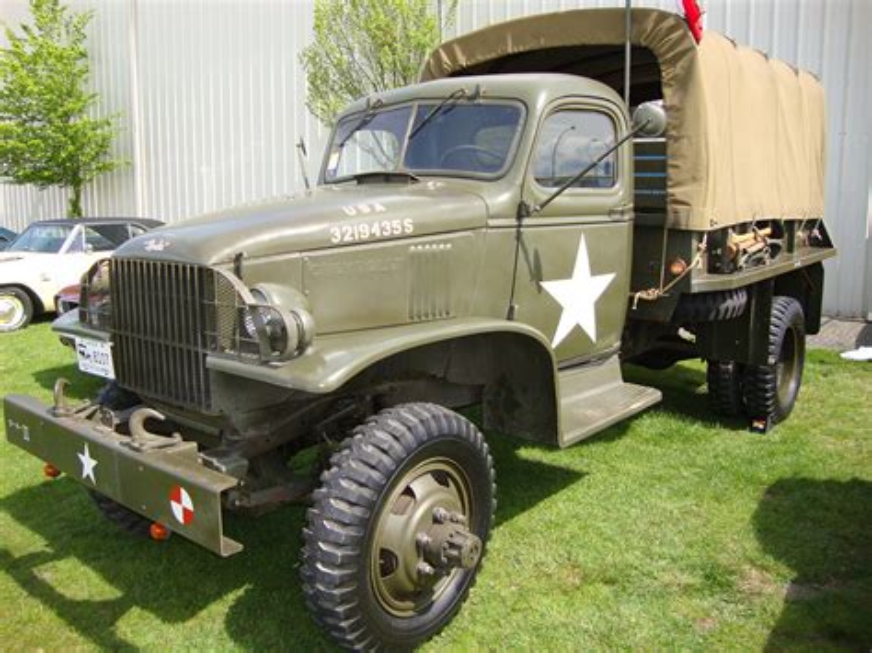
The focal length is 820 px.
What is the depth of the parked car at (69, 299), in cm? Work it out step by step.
Edge pixels: (79, 284), (57, 313)
Actual span ≈ 33.2 cm
Span in the image = √((79 − 57)² + (313 − 284)²) = 36 px
Depth = focal length × actual span / span in the image = 820 × 33.2 / 36 = 756.2 cm
